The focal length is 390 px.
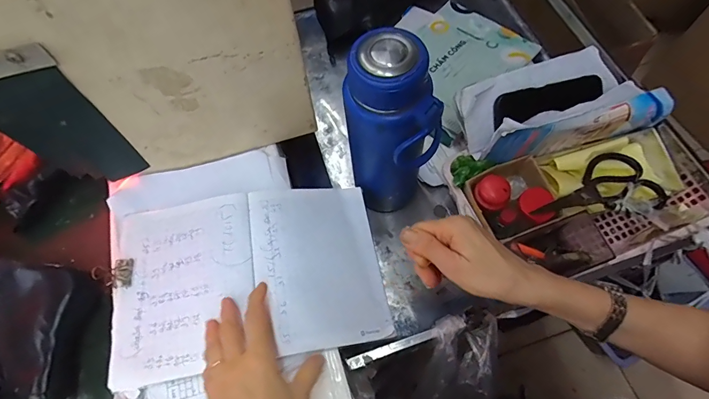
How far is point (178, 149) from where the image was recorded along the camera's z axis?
1.641 feet

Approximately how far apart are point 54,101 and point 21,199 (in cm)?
22.8

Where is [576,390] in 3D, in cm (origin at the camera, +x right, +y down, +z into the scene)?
(58.6, 50.4, 102.6)

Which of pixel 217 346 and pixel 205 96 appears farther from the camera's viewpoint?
pixel 205 96

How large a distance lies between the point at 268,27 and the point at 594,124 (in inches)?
16.29

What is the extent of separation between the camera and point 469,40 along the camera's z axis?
29.83 inches

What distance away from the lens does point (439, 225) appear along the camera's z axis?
38.3cm

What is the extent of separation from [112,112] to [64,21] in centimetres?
11.0

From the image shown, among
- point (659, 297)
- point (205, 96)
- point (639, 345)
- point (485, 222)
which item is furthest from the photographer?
point (659, 297)

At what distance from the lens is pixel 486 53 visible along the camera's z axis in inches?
29.25

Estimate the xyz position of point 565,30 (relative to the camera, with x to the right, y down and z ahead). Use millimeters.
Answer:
(366, -294, 675)

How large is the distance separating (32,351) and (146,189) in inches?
8.39

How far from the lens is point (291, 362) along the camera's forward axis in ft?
1.39

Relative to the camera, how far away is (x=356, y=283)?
1.564 feet

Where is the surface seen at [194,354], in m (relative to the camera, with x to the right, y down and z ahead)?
(-0.171, 0.165, 0.416)

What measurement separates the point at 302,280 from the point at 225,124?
0.710 ft

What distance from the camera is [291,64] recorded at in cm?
43.9

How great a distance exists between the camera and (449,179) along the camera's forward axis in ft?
1.81

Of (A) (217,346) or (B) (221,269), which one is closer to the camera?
(A) (217,346)

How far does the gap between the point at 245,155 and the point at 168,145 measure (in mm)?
97

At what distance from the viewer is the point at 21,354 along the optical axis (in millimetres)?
425

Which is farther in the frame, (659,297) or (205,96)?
(659,297)

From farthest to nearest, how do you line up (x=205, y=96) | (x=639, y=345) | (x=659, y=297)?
(x=659, y=297) → (x=205, y=96) → (x=639, y=345)
